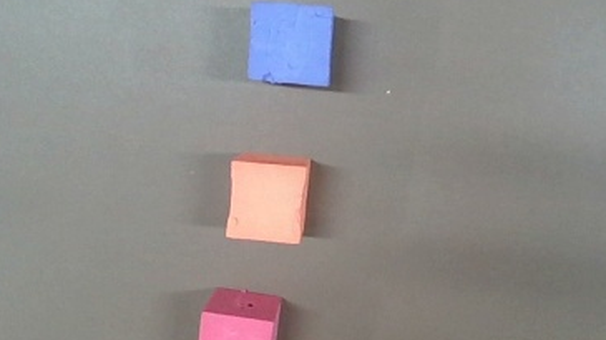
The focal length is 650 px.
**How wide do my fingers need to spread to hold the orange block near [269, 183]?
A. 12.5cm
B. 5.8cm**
B

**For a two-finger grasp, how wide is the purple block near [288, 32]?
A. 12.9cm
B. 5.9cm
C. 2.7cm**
B

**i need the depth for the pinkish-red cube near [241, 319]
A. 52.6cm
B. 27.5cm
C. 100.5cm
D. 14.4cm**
A

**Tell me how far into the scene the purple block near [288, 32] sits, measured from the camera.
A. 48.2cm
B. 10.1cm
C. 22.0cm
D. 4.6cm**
A

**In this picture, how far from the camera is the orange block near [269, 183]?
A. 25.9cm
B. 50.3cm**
B

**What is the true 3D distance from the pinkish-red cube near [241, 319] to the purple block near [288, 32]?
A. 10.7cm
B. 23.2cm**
B

